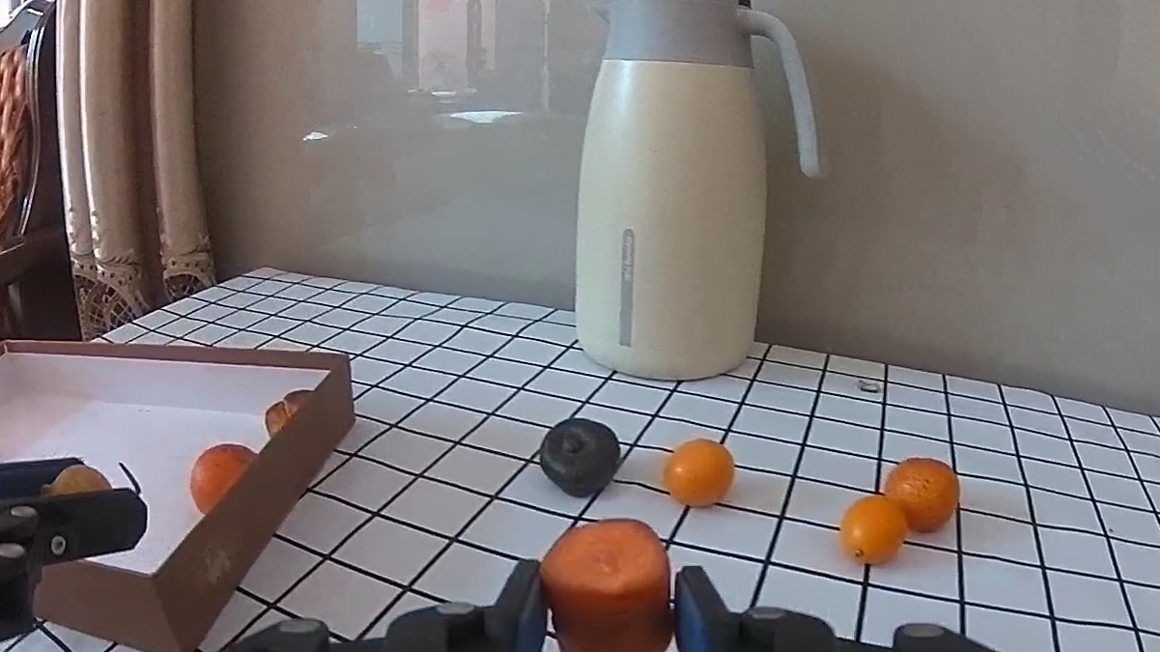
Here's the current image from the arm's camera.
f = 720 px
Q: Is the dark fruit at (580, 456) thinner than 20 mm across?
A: no
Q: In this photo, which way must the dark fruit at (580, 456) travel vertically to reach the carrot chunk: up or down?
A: down
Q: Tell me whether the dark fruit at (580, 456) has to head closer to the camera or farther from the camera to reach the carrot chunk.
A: closer
